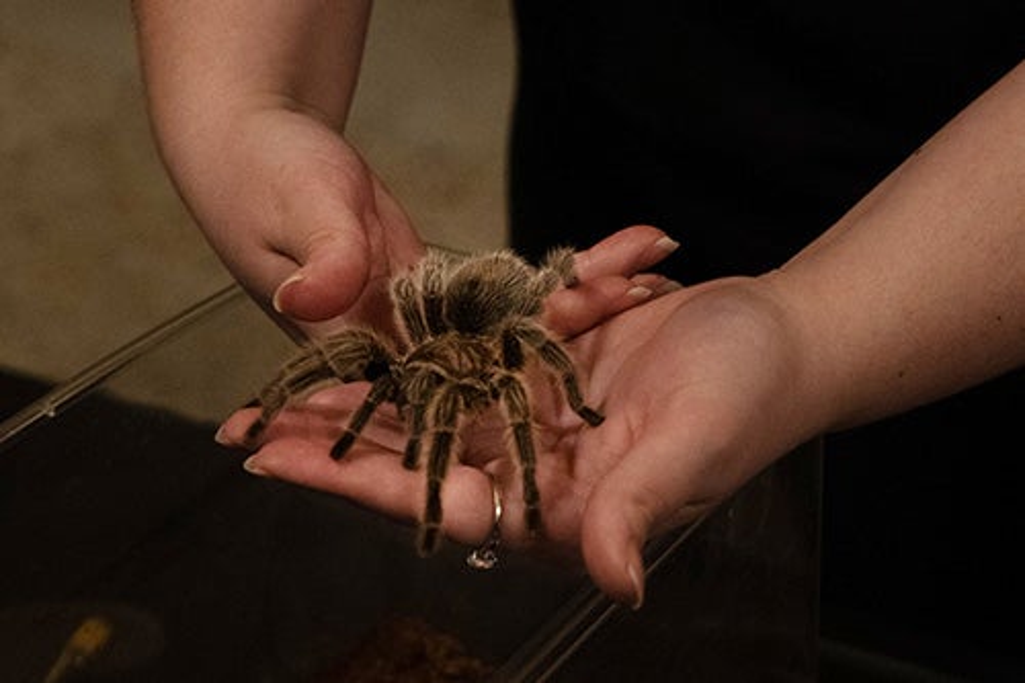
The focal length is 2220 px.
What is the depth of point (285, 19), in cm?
61.6
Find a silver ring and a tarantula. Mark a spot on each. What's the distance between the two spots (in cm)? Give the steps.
Silver ring: pixel (493, 538), depth ≈ 53.5 cm
Tarantula: pixel (447, 364), depth ≈ 58.7 cm
Offset across the image ≈ 4.3 cm
Depth offset = 58.7 − 53.5 = 5.2 cm
Total distance = √(offset across the image² + depth offset²) = √(4.3² + 5.2²) = 6.7 cm
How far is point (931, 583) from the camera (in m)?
0.674
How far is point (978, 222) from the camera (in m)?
0.526
